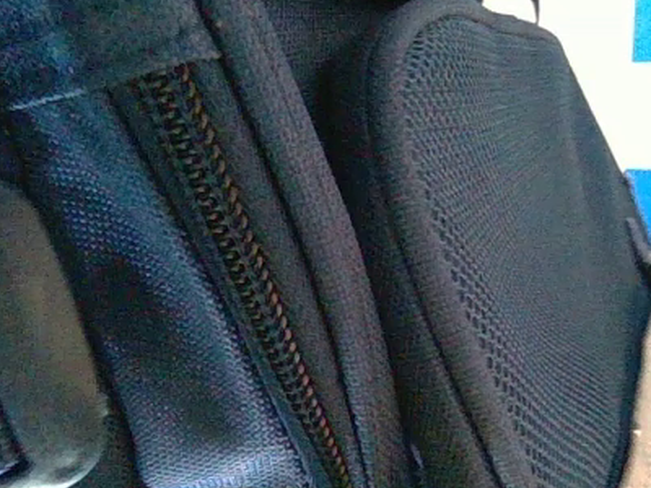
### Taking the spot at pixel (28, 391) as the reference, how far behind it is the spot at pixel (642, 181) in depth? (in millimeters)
Roughly 498 mm

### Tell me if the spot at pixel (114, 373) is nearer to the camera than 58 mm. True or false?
False

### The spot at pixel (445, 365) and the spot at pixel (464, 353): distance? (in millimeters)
Roughly 4 mm

